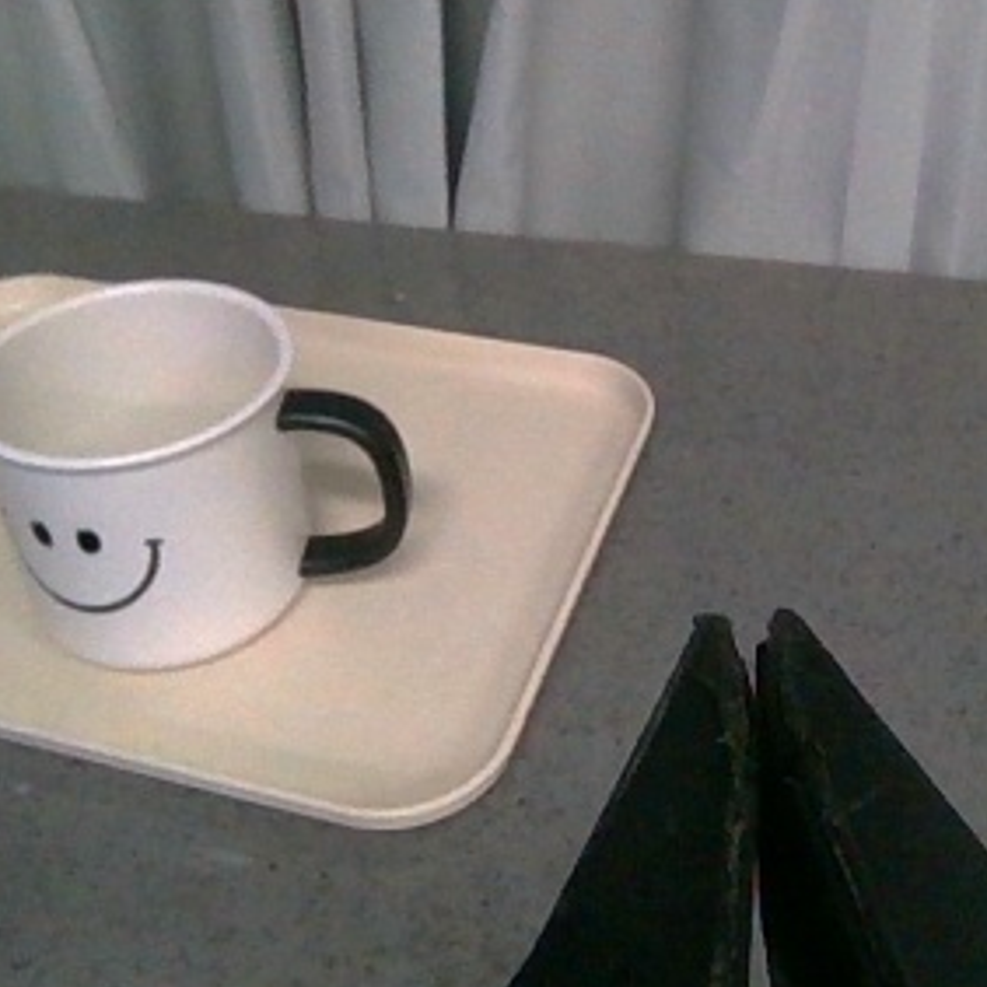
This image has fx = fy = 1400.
(1) If I flick the handle seen at (306, 411) sideways toward whichever left-or-right border of the image is closest, does it go left or right?
Solution: left
(2) Mirror this picture across its horizontal midline: is the mug seen at (134, 411) now right or left of centre?
Solution: left
(3) Measured horizontally, which is nearer the right border of the photo: the handle seen at (306, 411) or the mug seen at (134, 411)?
Solution: the handle
